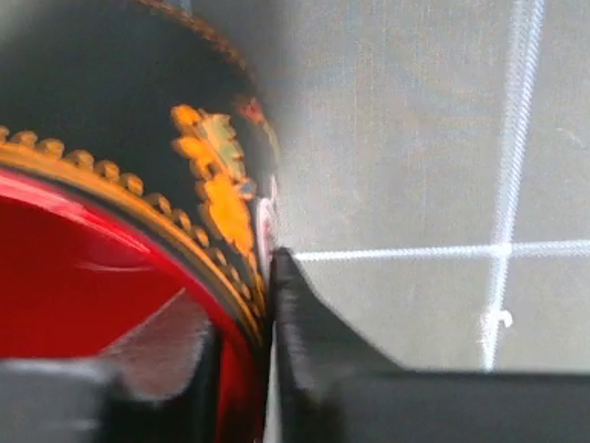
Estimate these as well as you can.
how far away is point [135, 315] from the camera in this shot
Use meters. 0.173 meters
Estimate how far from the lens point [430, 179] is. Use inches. 8.2 inches
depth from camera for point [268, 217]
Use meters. 0.141 meters
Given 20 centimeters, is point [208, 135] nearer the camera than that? Yes
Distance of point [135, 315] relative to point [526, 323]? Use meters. 0.152 meters
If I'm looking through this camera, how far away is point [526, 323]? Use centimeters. 23.9 centimeters
